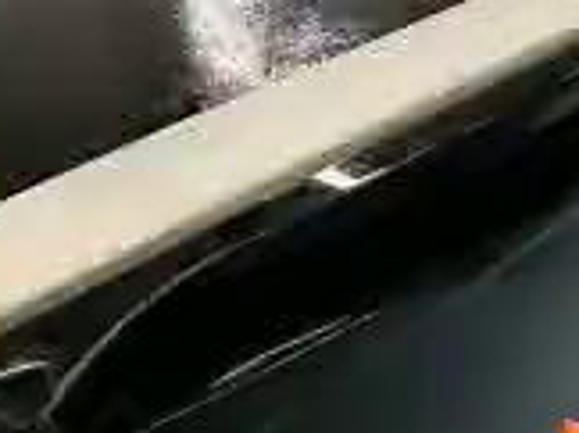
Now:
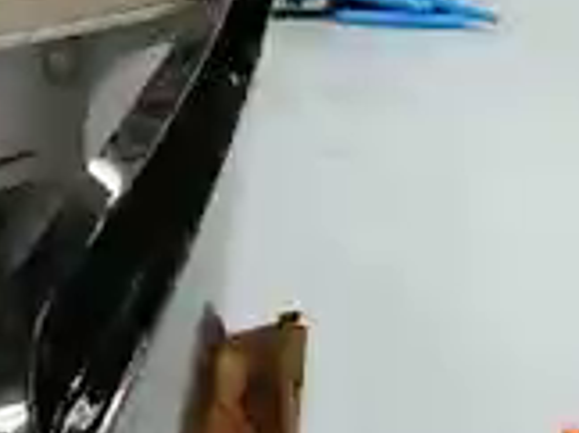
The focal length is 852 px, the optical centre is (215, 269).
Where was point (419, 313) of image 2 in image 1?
out of view
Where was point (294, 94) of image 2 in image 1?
out of view
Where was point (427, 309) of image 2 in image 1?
out of view
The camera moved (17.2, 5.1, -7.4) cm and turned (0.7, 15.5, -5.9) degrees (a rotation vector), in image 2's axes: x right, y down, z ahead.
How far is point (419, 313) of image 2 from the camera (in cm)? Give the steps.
In image 1: out of view, so can't triangulate
Depth ≈ 169.9 cm
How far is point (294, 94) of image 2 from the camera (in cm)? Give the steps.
In image 1: out of view, so can't triangulate
Depth ≈ 272.4 cm
